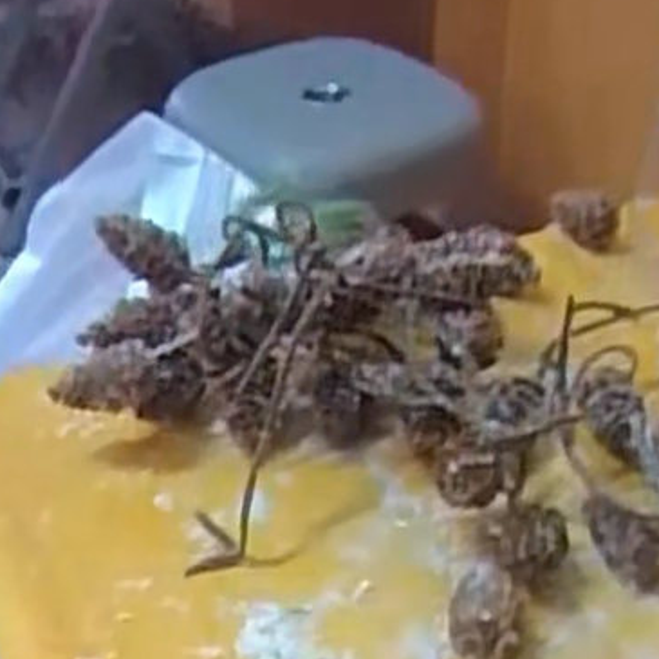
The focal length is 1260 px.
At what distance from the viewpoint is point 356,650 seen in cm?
38.2

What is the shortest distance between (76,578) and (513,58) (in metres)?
0.886

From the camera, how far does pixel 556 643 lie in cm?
38.0

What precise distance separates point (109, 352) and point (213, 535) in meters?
0.075

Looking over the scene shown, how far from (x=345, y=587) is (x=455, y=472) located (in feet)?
0.172

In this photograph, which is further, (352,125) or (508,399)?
(352,125)

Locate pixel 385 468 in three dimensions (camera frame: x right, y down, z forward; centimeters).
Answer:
(2.0, 5.0, 45.1)

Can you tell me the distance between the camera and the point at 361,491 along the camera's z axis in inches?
17.38

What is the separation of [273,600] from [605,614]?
0.344 feet

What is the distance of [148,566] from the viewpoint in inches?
16.05

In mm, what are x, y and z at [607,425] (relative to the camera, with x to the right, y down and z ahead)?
(100, 35, 453)

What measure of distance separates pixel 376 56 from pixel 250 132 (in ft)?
0.471

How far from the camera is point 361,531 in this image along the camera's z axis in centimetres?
42.4

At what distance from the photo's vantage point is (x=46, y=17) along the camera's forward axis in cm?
228.0

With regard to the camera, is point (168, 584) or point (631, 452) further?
point (631, 452)

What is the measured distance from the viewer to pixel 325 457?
45.8cm

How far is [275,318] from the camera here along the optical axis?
44.4 cm

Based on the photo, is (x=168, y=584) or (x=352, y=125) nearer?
(x=168, y=584)

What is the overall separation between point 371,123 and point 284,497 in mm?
856

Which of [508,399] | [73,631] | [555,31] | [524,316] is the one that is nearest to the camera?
[73,631]

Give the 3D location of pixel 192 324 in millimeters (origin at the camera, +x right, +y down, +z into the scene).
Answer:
(-49, -2, 454)

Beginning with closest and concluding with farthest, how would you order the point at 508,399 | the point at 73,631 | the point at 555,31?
the point at 73,631 → the point at 508,399 → the point at 555,31

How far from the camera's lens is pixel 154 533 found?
420mm
